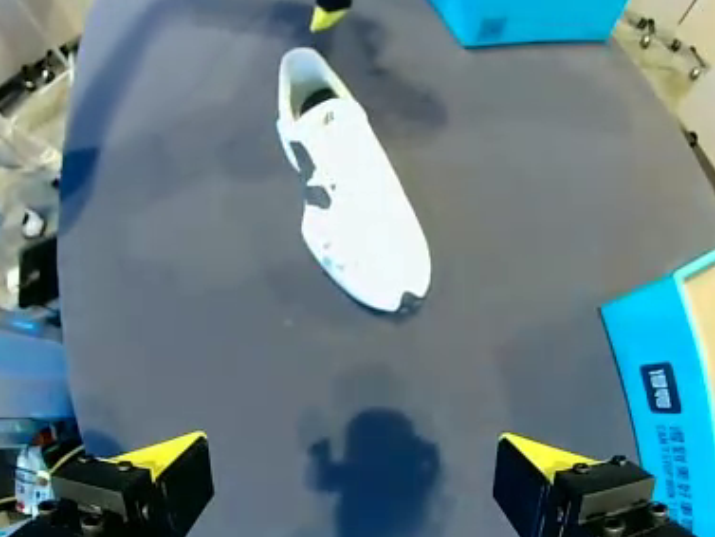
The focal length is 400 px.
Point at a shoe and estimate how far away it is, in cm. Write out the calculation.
Pixel: (357, 198)
Edges: (305, 200), (388, 159)
Apparent size = √((388 - 305)² + (200 - 159)²) = 93 px
Real size ≈ 9.0 cm
Depth = focal length × real size / apparent size = 400 × 9.0 / 93 = 38.7 cm
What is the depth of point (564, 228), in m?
0.427
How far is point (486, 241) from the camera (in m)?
0.427
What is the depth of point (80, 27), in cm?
145.7
